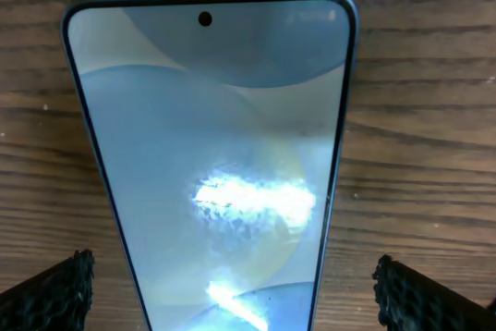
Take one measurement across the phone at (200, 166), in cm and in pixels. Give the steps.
Real size ~ 7.5 cm
Edges: (99, 166), (336, 166)
Apparent size = 336 - 99 = 237 px
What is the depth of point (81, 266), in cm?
9.1
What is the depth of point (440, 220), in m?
0.12
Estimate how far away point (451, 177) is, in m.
0.10
